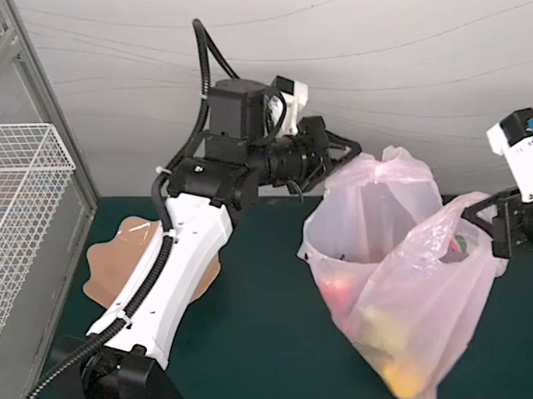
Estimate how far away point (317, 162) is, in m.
0.701
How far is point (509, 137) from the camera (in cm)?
59.6
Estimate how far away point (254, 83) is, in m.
0.661
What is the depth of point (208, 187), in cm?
60.0
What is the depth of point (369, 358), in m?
0.917
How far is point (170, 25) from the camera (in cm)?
97.4
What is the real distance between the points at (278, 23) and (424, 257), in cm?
51.8
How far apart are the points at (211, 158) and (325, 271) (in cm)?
24.8
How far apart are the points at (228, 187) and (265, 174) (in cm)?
9.8
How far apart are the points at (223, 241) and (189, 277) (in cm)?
6.6
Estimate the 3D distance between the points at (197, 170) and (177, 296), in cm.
15.0
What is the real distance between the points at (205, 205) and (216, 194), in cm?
1.8
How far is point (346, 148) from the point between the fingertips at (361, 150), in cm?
2.3
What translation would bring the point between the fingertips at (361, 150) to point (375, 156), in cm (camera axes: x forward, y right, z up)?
-3.0, 1.8, -1.3
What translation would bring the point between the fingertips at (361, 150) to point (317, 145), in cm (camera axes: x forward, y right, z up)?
-8.3, -5.7, -0.9
